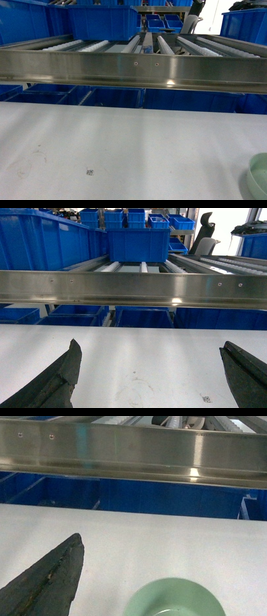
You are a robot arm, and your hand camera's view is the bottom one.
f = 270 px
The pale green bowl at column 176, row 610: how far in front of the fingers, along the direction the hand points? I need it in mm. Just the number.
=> 141
